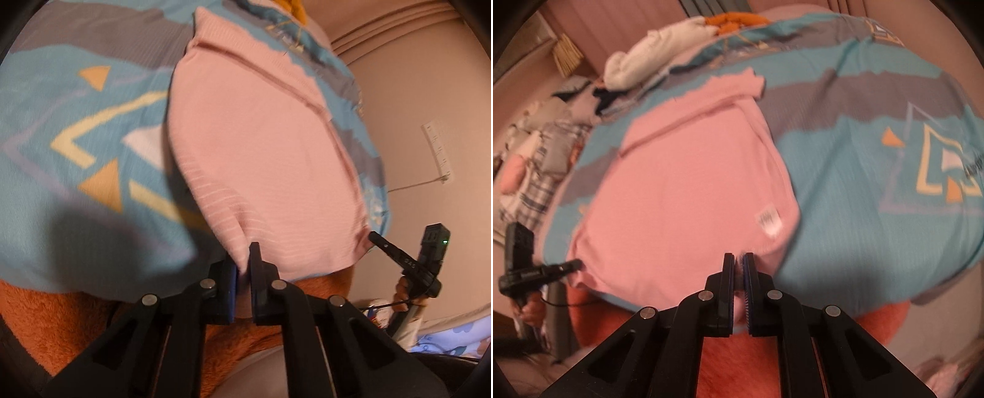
[request] Give the depth of the point at x=253, y=56 relative to the camera.
[reply] roughly 24.0 centimeters
[request] I need to know: is the point at x=186, y=219 nearer the camera than the pink garment at x=260, y=146 is? Yes or no?
[reply] yes
[request] Of the point at x=362, y=185 and the point at x=328, y=192, which sits deeper in the scene?
[reply] the point at x=362, y=185
[request] Is distance camera to the point at x=347, y=174 smaller than 82 centimeters? Yes or no?
[reply] yes
